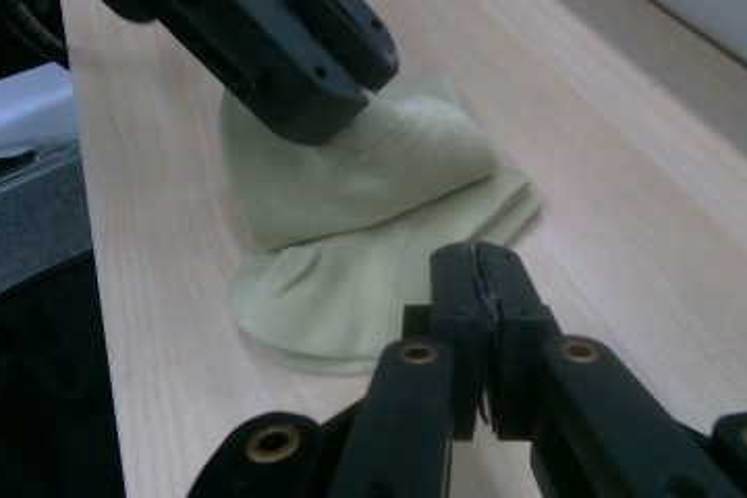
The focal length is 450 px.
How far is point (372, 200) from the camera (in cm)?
14.3
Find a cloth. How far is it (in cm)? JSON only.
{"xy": [324, 289], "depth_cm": 14.7}
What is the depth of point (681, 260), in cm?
13.7
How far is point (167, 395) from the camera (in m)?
0.135
